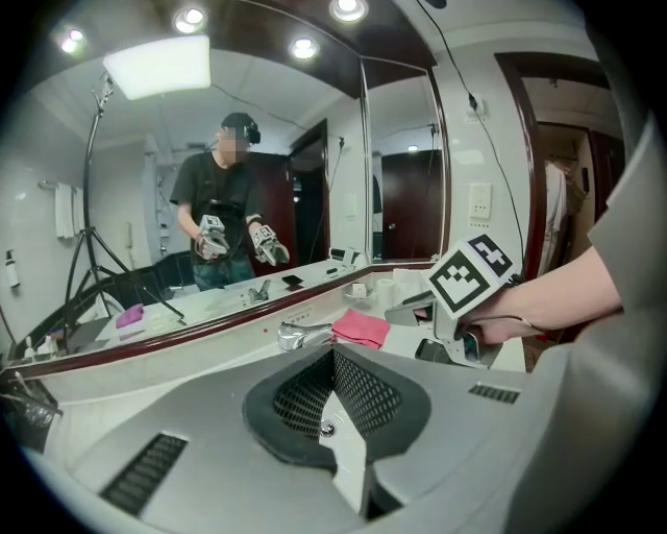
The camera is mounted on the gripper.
**Which is farther from the spot the photo was taken from, the spot at pixel (418,287) or the spot at pixel (402,314)?**
The spot at pixel (418,287) is the farther one.

**Depth of the spot at pixel (371,339) from the viewer? A rough figure will do.**
387 millimetres from the camera.

**What's the z-distance of the spot at pixel (314,138) from the camera? A rough figure will do.**
Looks like 1161 millimetres.

